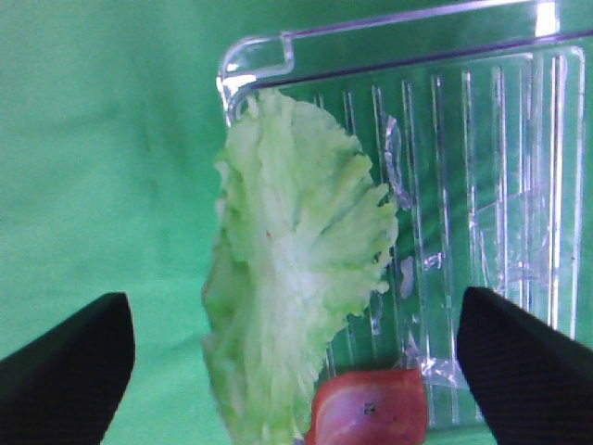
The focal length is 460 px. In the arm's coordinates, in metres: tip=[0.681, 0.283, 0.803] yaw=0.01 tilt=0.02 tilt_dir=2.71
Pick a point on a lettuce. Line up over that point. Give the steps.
Lettuce: at (296, 279)
Where the gripper would land: (295, 243)
Error right in the image ≈ 0.001 m
Error up in the image ≈ -0.015 m
Image right, in the arm's axes = (cos(yaw), sin(yaw)) = (cos(0.01), sin(0.01)) = (1.000, 0.010)
Image up, in the arm's axes = (-sin(yaw), cos(yaw)) = (-0.010, 1.000)
Move = error right · image right + error up · image up = 0.001 · (1.000, 0.010) + (-0.015) · (-0.010, 1.000) = (0.001, -0.015) m
Goal = tip + move = (0.681, 0.283) + (0.001, -0.015) = (0.682, 0.268) m
Length of the move = √(0.001² + (-0.015)²) = 0.015 m
Lined up before moving (within 0.02 m)? 0.015 < 0.02, so yes
